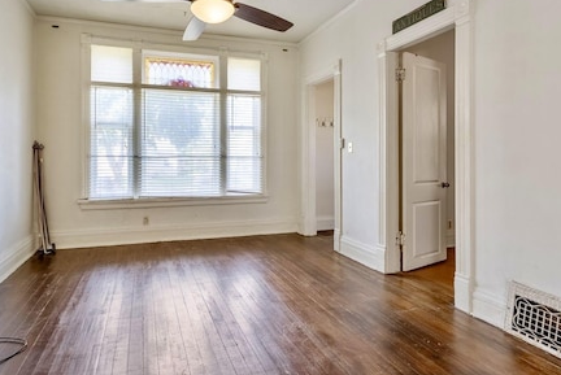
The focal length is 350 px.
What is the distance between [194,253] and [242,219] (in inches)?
44.7

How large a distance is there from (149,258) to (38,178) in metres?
1.78

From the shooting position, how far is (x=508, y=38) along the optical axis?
2.43 metres

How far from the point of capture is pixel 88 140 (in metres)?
4.35

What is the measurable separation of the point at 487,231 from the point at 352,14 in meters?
2.72

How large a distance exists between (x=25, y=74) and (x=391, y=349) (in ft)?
14.7

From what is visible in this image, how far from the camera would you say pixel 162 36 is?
453 cm

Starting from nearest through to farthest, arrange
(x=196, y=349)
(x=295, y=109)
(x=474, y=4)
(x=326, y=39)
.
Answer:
(x=196, y=349) < (x=474, y=4) < (x=326, y=39) < (x=295, y=109)

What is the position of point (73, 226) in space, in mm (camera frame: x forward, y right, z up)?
(4368, -2711, -499)

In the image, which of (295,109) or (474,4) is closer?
(474,4)

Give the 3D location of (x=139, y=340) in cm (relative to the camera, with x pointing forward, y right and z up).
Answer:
(225, -91, -97)

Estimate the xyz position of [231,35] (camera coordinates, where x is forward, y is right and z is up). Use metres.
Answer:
(4.83, -0.72, 2.21)

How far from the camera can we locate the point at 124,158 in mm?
4530

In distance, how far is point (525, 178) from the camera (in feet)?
8.01

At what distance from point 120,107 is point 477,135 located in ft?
13.4

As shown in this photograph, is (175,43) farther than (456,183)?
Yes

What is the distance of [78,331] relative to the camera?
7.61 ft

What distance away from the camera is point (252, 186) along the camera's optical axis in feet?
17.4

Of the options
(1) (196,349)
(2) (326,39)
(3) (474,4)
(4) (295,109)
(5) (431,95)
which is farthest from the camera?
(4) (295,109)

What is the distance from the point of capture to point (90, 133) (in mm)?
4345

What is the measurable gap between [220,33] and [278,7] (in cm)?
116

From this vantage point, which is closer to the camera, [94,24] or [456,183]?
[456,183]

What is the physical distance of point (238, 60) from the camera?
5.03 metres
